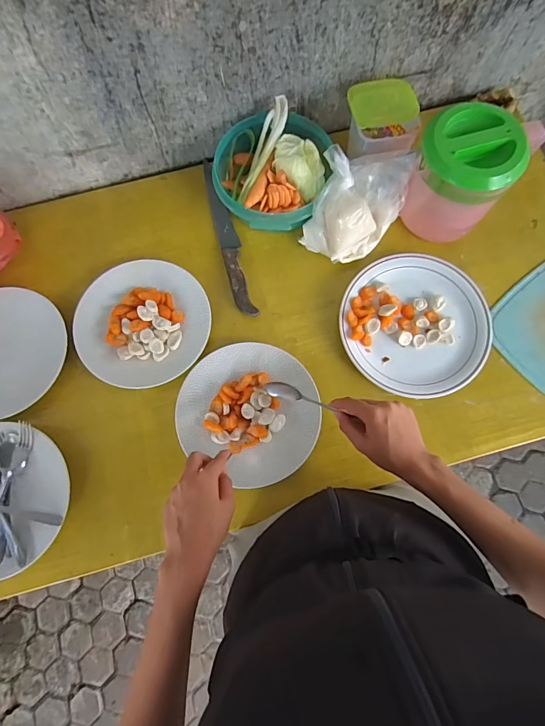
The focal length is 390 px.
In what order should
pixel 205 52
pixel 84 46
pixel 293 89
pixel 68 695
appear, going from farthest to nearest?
pixel 68 695 > pixel 293 89 > pixel 205 52 > pixel 84 46

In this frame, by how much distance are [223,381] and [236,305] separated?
0.420ft

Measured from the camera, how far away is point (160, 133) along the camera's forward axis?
62.4 centimetres

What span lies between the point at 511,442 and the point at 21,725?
1.617 metres

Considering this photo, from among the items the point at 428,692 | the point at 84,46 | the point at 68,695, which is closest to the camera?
the point at 428,692

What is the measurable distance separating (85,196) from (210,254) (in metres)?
0.259

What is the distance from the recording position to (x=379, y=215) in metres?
0.604

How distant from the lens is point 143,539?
21.06 inches

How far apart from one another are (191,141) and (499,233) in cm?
53.8

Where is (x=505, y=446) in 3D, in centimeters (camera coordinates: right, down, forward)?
(34.2, 12.3, 56.6)

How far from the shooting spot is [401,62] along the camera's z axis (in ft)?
2.060

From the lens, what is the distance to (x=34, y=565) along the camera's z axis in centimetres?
50.8

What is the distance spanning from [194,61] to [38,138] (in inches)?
10.15

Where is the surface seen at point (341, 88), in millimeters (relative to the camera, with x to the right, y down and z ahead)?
(114, -456, 638)

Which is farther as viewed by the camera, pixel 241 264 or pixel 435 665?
pixel 241 264

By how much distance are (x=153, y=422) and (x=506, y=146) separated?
62.1 cm

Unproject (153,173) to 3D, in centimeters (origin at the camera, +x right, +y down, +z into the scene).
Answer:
(-21.5, -34.2, 69.4)

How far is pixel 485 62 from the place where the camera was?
2.233 feet

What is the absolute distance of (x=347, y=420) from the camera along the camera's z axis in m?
0.471

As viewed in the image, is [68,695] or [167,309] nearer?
[167,309]

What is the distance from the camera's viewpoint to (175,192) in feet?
2.241

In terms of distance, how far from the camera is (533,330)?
60.7 centimetres

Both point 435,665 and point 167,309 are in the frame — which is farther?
point 167,309
